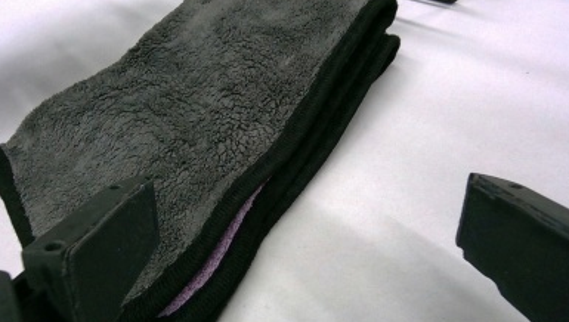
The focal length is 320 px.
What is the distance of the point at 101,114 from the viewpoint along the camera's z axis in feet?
0.574

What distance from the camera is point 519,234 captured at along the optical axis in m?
0.071

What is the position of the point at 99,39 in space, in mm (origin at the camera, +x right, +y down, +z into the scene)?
(-161, -106, 275)

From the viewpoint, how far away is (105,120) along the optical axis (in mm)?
172

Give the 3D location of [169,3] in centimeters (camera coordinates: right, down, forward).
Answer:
(-10.2, -14.0, 28.2)

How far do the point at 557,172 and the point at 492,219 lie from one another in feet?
0.252

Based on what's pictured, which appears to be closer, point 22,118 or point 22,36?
point 22,118

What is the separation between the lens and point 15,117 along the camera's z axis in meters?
0.234

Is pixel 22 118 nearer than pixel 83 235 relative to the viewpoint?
No

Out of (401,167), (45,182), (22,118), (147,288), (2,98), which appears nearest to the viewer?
(147,288)

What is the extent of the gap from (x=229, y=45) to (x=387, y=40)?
86mm

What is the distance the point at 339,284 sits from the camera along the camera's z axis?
0.397 ft

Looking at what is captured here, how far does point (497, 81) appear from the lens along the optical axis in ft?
0.518

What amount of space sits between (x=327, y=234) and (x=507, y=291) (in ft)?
0.221

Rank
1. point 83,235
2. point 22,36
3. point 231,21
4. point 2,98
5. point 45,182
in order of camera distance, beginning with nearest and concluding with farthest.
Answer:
point 83,235
point 45,182
point 231,21
point 2,98
point 22,36

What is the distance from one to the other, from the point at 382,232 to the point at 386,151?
0.040 metres

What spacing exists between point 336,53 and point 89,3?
0.304 meters

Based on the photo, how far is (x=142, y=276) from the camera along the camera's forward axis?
0.119 m

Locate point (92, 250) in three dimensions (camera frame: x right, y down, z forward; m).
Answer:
(-0.037, 0.017, 0.061)

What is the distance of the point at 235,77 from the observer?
16.5cm

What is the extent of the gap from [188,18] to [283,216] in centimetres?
15.3

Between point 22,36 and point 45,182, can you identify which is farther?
point 22,36

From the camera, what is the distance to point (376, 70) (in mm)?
166
